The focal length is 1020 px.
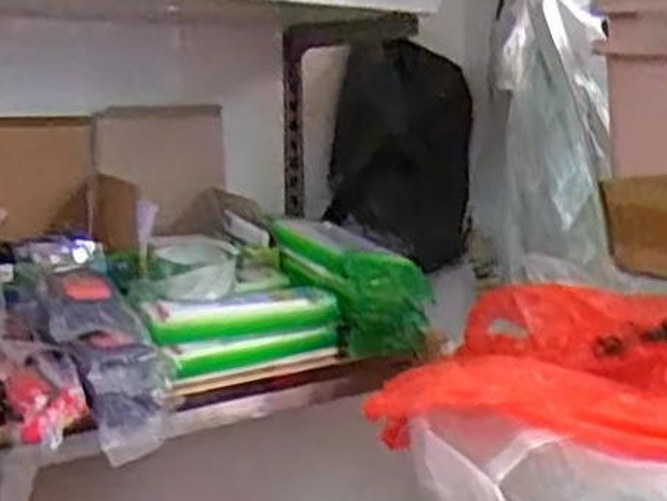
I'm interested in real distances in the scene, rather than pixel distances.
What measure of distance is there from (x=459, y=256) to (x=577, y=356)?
0.523m

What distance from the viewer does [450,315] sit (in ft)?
4.723

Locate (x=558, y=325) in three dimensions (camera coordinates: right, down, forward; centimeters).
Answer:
(21.3, 7.1, 94.3)

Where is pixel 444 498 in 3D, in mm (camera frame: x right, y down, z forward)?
(88, 194, 785)

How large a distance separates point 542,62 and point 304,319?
1.537ft

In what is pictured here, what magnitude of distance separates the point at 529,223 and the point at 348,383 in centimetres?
41.0

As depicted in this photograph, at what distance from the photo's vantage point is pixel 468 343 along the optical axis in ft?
3.345

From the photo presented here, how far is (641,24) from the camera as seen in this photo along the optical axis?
1.085 meters

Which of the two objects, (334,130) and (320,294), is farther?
(334,130)

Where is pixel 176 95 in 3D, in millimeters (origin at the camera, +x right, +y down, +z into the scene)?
(-187, -187, 1264)

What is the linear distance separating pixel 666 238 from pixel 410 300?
0.288 m

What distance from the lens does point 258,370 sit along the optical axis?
3.227 ft

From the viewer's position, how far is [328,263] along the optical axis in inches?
43.03

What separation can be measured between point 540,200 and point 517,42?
19.8 centimetres

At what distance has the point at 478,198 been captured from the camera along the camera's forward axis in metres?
1.386

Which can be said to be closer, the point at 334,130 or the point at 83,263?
the point at 83,263

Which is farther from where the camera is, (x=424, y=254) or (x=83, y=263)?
(x=424, y=254)

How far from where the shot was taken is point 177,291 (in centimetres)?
97.6

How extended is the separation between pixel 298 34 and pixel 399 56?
0.430ft

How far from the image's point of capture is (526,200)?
1312mm

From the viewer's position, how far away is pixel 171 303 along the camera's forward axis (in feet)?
3.171
